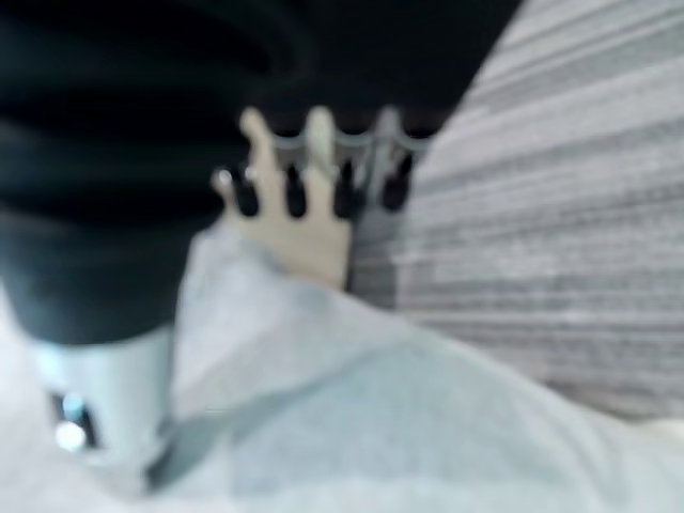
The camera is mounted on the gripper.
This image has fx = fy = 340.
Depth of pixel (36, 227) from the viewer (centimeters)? around 5.9 cm
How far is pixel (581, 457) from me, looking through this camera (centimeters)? around 14.6 cm
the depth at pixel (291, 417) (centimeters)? around 14.9 cm
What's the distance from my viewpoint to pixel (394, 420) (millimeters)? around 147 mm
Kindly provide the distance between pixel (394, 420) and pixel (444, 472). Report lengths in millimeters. around 26 mm
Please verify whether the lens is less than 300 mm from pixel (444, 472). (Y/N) Y
